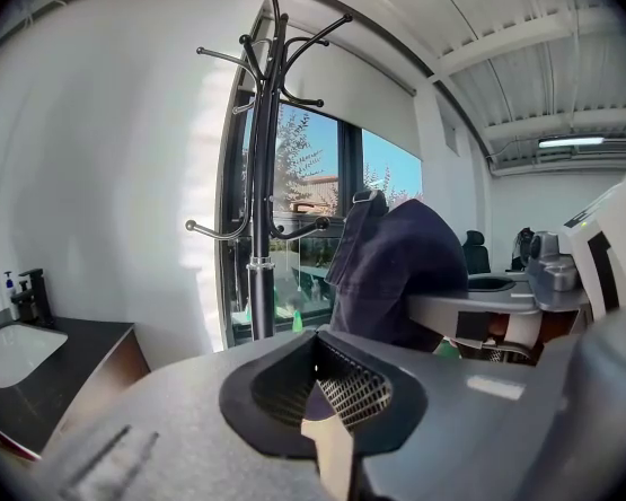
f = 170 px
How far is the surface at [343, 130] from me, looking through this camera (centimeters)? 100.6
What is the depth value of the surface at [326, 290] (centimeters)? 115.2
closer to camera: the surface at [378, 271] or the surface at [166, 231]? surface at [378, 271]
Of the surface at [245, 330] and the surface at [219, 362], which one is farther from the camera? surface at [245, 330]
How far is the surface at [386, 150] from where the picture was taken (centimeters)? 118.4
